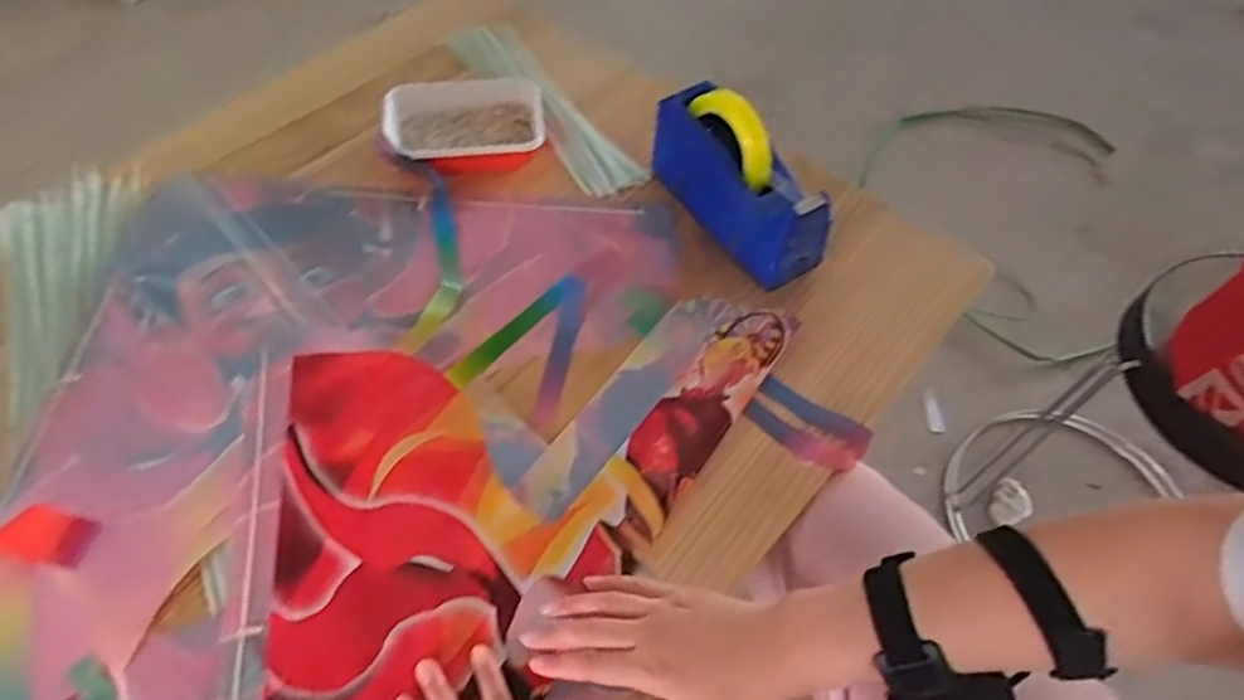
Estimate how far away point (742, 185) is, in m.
0.68
